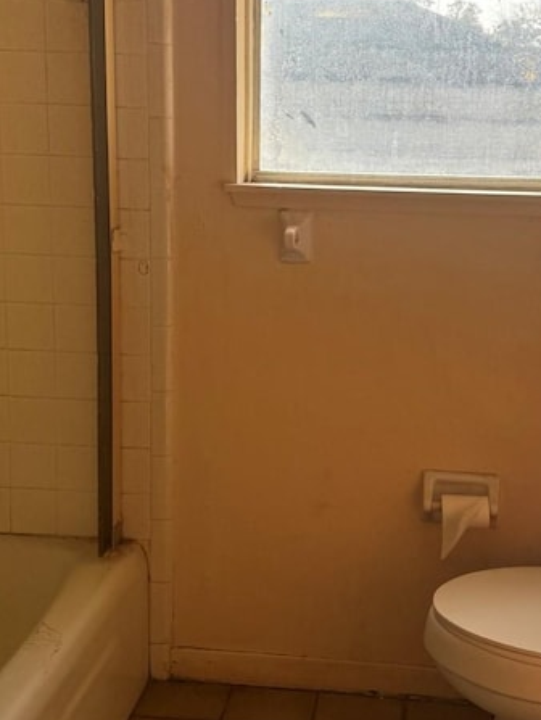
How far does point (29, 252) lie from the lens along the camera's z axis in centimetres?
217

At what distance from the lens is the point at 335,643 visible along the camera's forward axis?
227 centimetres

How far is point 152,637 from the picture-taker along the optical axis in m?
2.32

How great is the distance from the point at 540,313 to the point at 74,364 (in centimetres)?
107

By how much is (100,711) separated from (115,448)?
55 centimetres

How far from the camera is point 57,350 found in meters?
2.20

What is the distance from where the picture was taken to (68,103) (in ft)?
6.80

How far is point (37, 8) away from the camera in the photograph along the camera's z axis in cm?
204

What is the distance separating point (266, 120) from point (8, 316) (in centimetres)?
75

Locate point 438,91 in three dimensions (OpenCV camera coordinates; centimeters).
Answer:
(37, -59, 202)

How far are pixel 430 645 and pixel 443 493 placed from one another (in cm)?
42

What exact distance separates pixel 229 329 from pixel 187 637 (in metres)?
0.77

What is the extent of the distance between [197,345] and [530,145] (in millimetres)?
872

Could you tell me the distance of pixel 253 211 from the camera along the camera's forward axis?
207cm

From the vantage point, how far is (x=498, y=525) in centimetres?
212

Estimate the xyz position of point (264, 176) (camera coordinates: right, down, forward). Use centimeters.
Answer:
(-1, -42, 210)

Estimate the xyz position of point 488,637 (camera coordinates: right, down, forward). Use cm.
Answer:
(39, 49, 167)

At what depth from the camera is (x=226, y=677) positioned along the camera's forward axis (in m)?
2.33
